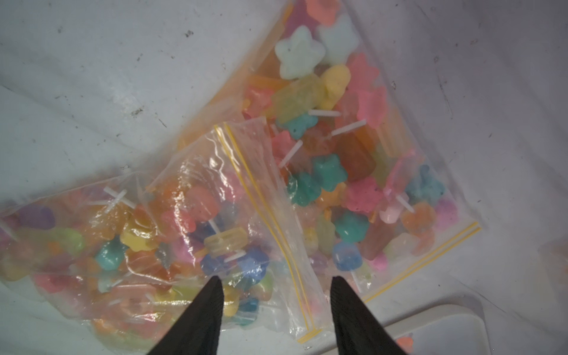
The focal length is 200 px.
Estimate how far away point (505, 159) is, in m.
0.14
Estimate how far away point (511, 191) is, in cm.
15.2
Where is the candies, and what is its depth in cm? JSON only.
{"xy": [199, 199], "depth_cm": 12.8}
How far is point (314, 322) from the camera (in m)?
0.18
